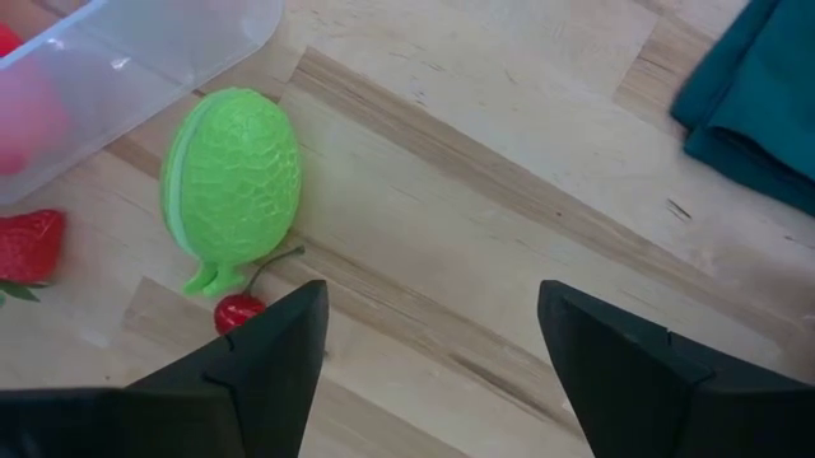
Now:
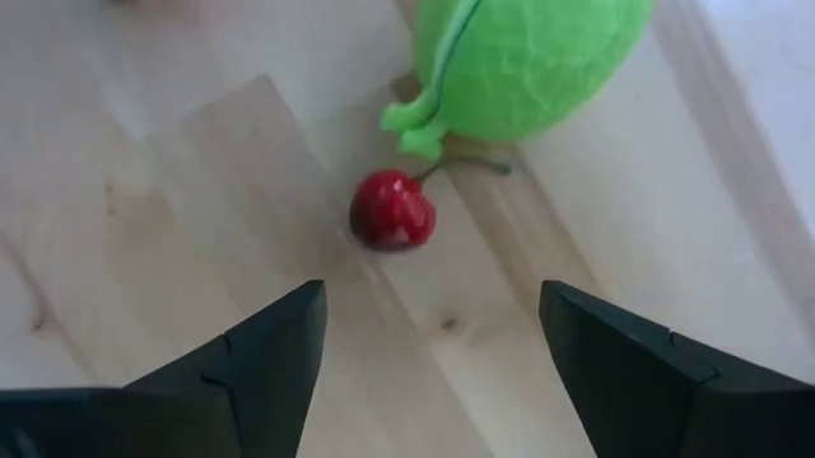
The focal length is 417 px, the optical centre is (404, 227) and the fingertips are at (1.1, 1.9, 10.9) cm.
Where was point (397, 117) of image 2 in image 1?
[192, 287]
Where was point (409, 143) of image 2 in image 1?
[211, 290]
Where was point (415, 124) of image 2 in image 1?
[206, 282]
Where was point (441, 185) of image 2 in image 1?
[269, 280]
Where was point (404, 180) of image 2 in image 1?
[231, 301]
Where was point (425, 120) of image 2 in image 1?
[213, 274]
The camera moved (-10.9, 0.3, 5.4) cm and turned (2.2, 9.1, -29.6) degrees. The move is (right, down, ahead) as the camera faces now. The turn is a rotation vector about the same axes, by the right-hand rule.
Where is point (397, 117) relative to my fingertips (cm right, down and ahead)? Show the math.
Match in image 1: (192, 287)
Lens distortion: small
With the camera's turn undone = (192, 287) rotated by (-2.2, -9.1, 29.6) degrees = (96, 167)
Shift in x = 96 - 397 = -301 px
Pixels from centre = 96 - 404 = -308 px
Depth = (focal length * move right - pixels from centre * move ahead) / shift = (417 * (-10.9) - (-308) * 5.4) / (-301) = (-4545.3 - (-1663.2)) / (-301) = -2882.1 / (-301) = 9.6 cm
Right of the camera = (x - centre x) * depth / focal length = (397 - 404) * 9.6 / 417 = -0.2 cm
Down from the camera = (y - centre y) * depth / focal length = (117 - 227) * 9.6 / 417 = -2.5 cm
Offset = (right, down, depth) - fingertips = (-0.2, -2.5, 9.6) - (1.1, 1.9, 10.9) = (-1.3, -4.4, -1.3) cm
Is that point where the fingertips would close? no
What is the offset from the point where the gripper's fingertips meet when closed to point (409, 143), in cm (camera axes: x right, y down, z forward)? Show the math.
Match in image 1: (211, 290)
Lens distortion: small
With the camera's turn undone = (211, 290) rotated by (-2.2, -9.1, 29.6) degrees = (115, 181)
Shift in x = 115 - 409 = -294 px
Pixels from centre = 115 - 404 = -289 px
Depth = (focal length * move right - pixels from centre * move ahead) / shift = (417 * (-10.9) - (-289) * 5.4) / (-294) = (-4545.3 - (-1560.6)) / (-294) = -2984.7 / (-294) = 10.2 cm
Right of the camera = (x - centre x) * depth / focal length = (409 - 404) * 10.2 / 417 = 0.1 cm
Down from the camera = (y - centre y) * depth / focal length = (143 - 227) * 10.2 / 417 = -2.1 cm
Offset = (right, down, depth) - fingertips = (0.1, -2.1, 10.2) - (1.1, 1.9, 10.9) = (-1.0, -4.0, -0.7) cm
Is that point where the fingertips would close? no
